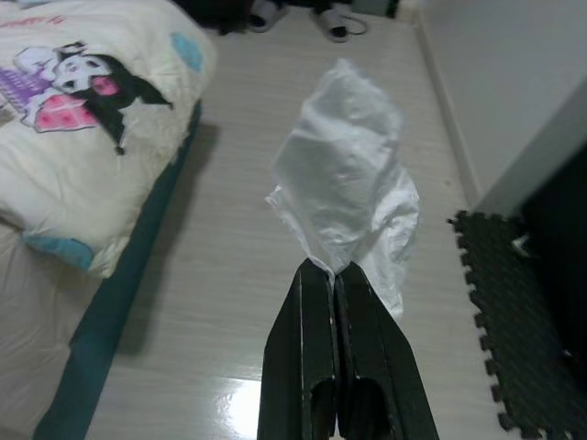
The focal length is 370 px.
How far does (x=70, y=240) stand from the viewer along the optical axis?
47.9 cm

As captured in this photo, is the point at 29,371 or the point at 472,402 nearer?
the point at 29,371

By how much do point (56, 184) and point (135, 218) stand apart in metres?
0.123

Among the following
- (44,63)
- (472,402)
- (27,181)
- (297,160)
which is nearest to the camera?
(297,160)

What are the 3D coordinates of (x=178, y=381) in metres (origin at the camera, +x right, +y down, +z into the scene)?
(-0.248, 0.349, 0.797)

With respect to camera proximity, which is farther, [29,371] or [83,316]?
[83,316]

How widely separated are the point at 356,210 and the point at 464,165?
3.773 feet

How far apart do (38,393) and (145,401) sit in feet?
0.974

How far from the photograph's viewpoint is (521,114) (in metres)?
0.886

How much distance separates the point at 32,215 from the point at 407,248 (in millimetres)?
483

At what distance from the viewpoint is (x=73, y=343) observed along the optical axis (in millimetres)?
627

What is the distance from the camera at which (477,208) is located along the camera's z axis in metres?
1.055

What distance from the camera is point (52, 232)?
46.7 cm

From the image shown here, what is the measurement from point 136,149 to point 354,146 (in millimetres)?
579

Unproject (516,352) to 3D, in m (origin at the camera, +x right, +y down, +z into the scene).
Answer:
(0.507, 0.305, 0.851)

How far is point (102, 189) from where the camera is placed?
1.717 ft

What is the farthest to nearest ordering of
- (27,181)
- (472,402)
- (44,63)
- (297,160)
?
(472,402) > (44,63) > (27,181) > (297,160)

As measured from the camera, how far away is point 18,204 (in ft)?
1.448

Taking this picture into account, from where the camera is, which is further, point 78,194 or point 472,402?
point 472,402

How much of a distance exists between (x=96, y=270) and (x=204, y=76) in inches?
19.36

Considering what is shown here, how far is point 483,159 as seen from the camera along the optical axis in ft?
3.337

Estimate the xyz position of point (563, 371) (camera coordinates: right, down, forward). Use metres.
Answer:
(0.603, 0.342, 0.839)

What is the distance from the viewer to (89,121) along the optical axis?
0.540m
